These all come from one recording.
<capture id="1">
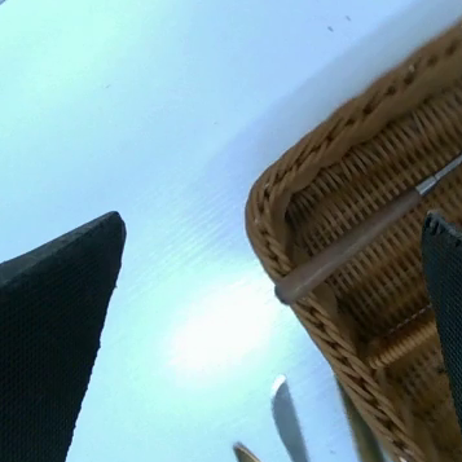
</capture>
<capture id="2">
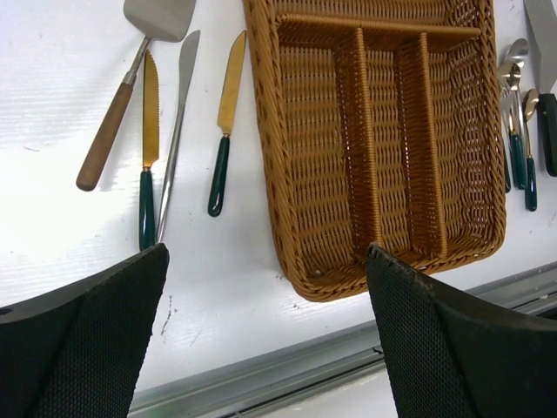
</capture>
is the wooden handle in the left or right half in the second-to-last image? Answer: Right
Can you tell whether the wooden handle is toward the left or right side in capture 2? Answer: Left
